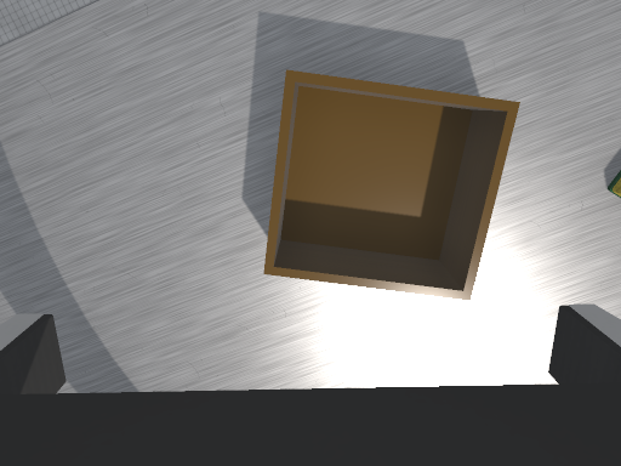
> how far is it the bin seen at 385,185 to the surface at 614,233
approx. 21.7 cm
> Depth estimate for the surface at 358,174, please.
approx. 39.5 cm
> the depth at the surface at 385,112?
approx. 38.0 cm
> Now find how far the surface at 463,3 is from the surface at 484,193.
approx. 15.8 cm
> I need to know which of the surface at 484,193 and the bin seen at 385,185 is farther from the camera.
the bin seen at 385,185
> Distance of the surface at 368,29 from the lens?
approx. 36.5 cm
